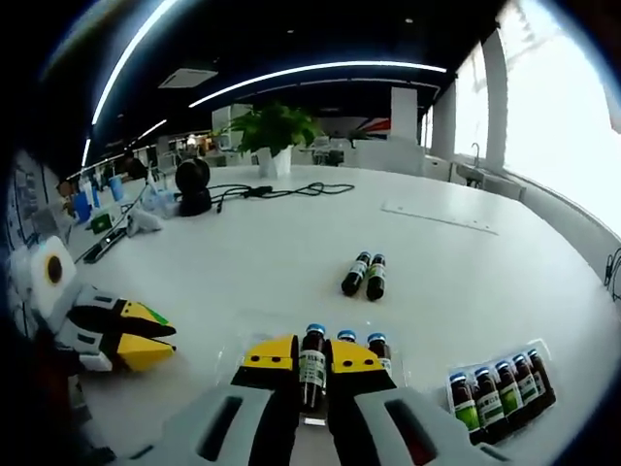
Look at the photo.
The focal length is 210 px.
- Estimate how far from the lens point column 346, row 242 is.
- The distance between the lens and point column 346, row 242 is 12.6 inches.
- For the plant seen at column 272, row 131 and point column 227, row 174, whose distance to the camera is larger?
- Depth comparison of the plant seen at column 272, row 131 and point column 227, row 174: the farther is point column 227, row 174.
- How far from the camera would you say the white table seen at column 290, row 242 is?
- Along the camera's viewing axis, the white table seen at column 290, row 242 is 12.6 inches out.
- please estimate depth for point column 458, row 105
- From where the picture was taken, point column 458, row 105 is about 112.1 inches away.
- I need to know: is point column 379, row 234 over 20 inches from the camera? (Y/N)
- N
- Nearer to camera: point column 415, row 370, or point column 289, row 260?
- Looking at point column 415, row 370 and point column 289, row 260, what sits nearer the lens is point column 415, row 370.
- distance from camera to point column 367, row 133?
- From where the picture was taken, point column 367, row 133 is about 207.3 inches away.
